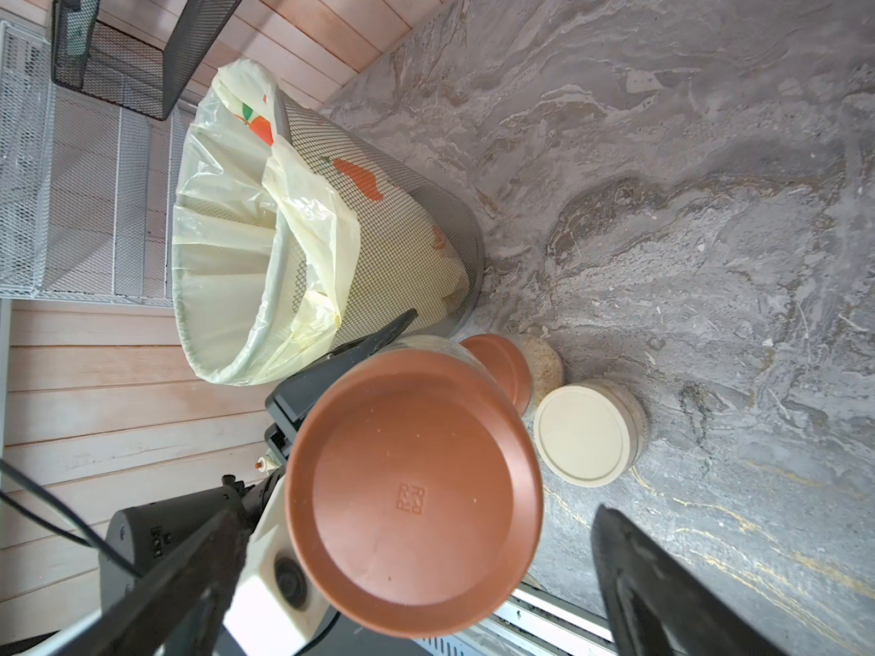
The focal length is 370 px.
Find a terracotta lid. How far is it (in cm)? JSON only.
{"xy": [415, 509], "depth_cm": 11.0}
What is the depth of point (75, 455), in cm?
60.4
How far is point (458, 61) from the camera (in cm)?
50.4
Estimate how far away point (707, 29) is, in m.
0.319
